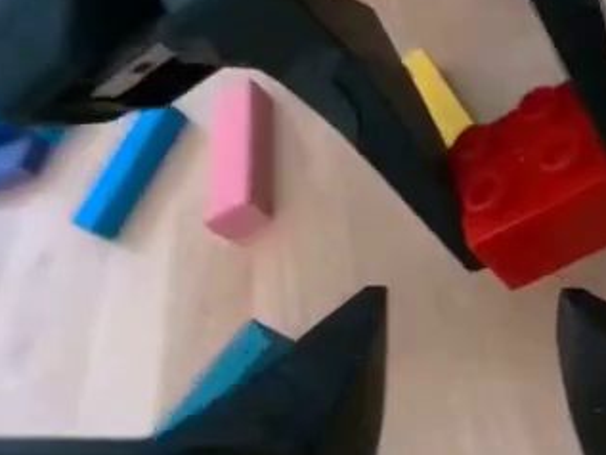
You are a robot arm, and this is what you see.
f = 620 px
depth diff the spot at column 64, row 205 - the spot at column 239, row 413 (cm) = 32.8
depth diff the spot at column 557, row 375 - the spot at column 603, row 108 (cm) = 5.1
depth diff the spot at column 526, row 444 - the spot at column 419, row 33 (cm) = -10.8
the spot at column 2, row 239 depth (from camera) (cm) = 42.3
